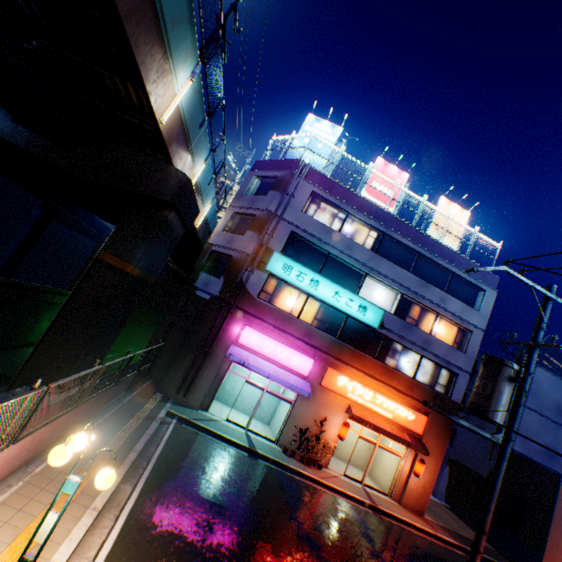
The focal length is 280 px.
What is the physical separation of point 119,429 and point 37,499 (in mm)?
3917

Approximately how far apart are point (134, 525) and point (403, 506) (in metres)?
15.9

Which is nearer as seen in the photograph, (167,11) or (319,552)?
(167,11)

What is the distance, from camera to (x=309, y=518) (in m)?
10.4

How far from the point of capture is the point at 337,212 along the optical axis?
60.8 feet

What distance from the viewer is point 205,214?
62.0 ft

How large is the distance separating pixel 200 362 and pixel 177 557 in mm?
9062

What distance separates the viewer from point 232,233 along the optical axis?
18.8 metres

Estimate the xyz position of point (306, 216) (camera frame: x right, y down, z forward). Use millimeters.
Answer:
(1552, -4002, 17422)

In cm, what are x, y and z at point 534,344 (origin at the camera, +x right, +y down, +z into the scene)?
(695, 175, 771)

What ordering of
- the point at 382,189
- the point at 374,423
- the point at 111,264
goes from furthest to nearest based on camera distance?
1. the point at 382,189
2. the point at 374,423
3. the point at 111,264

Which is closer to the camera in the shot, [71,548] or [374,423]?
[71,548]

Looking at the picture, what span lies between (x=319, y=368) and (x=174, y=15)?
15978 mm

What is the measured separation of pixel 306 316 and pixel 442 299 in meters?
9.13

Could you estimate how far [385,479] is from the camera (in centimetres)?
1739

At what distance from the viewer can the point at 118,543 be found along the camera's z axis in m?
5.91

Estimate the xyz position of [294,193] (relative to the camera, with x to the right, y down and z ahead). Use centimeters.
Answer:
(83, -532, 1712)

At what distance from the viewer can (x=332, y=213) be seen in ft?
60.5

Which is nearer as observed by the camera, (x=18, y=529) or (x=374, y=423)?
(x=18, y=529)

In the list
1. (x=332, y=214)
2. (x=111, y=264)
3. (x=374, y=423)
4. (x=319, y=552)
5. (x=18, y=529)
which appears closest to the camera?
(x=18, y=529)

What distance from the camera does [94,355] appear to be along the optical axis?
37.6ft

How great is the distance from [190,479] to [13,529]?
5.08 m

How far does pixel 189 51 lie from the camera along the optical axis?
8.38 meters
